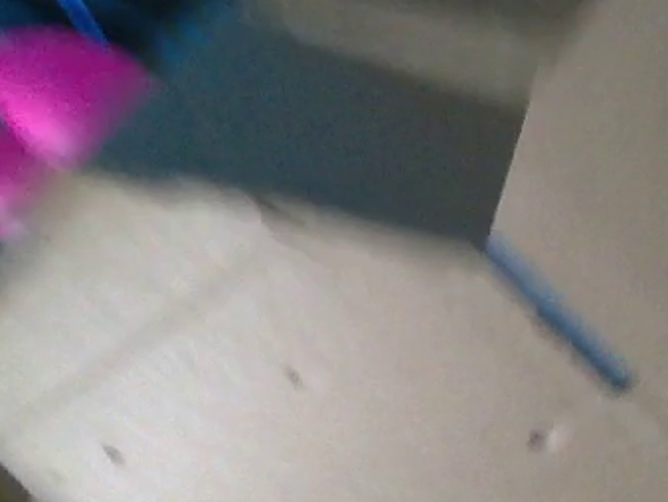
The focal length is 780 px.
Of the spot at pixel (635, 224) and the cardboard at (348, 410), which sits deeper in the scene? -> The cardboard at (348, 410)
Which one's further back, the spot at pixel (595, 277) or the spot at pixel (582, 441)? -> The spot at pixel (582, 441)
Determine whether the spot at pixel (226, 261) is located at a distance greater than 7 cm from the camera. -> Yes
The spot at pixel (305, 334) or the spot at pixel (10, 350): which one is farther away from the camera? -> The spot at pixel (10, 350)
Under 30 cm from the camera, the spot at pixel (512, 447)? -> Yes
